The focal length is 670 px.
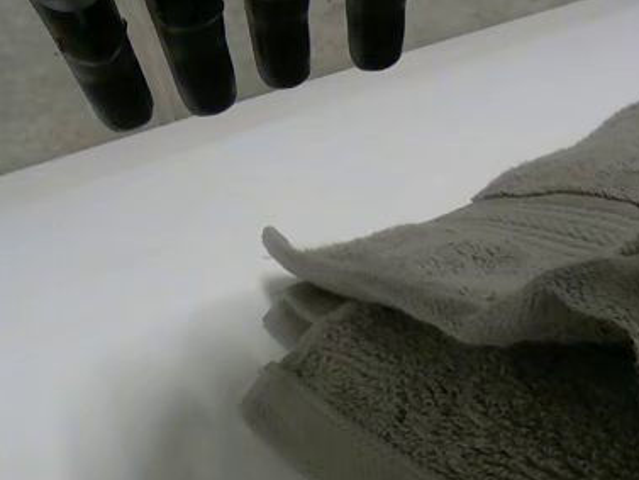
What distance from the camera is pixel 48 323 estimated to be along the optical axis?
0.30 meters

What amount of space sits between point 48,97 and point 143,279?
402mm

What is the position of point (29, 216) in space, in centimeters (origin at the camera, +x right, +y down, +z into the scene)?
(-19.8, -1.5, 49.1)

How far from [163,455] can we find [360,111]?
0.41 metres

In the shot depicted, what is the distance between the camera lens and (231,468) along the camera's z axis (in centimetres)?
17.8

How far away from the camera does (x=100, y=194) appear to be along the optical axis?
49.9 centimetres

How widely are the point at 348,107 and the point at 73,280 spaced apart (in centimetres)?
30.5

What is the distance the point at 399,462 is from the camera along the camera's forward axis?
145 millimetres

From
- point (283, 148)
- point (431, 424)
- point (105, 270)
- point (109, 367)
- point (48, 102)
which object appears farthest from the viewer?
point (48, 102)

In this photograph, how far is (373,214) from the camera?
326 mm

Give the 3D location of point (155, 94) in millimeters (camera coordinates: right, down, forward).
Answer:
(-160, -143, 699)

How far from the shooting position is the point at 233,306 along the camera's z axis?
0.891 ft

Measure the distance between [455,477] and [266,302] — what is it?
0.14 meters

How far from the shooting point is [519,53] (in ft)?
2.11

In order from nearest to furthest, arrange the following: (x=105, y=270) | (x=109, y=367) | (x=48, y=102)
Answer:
1. (x=109, y=367)
2. (x=105, y=270)
3. (x=48, y=102)

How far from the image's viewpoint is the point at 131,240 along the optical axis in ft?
1.27

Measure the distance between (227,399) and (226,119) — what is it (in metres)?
0.48

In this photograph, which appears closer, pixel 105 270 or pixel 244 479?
pixel 244 479

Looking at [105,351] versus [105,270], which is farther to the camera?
[105,270]

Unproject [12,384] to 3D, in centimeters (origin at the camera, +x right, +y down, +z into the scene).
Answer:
(-11.3, 5.4, 25.9)

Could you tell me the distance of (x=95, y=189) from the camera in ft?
1.71

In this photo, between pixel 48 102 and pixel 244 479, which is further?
pixel 48 102

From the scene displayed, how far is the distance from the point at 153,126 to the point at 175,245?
378 millimetres
